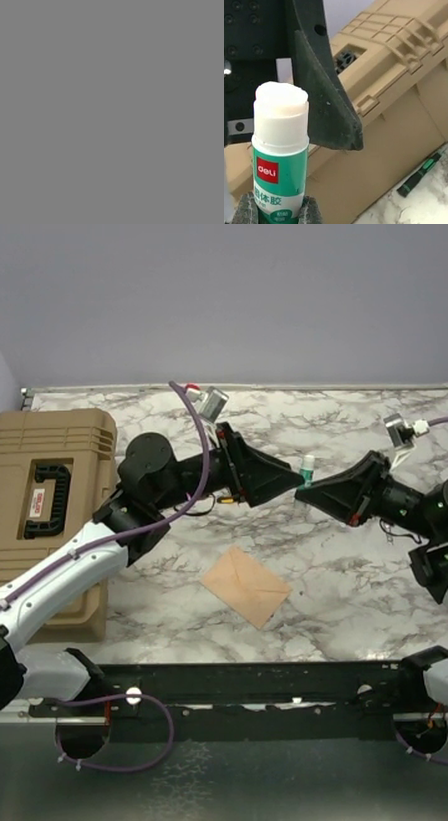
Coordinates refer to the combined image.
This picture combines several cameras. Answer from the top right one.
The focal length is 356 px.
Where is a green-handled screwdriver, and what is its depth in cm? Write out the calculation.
Location: (424, 172)
Endpoints: (399, 194), (440, 153)
Size in pixels = sqrt((440 - 399)**2 + (194 - 153)**2) = 58 px
Physical size ~ 9.9 cm
Distance from the camera = focal length * physical size / size in pixels = 356 * 9.9 / 58 = 60.8 cm
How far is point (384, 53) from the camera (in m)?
0.50
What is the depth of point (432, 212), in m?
0.53
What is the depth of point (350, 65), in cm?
53.0
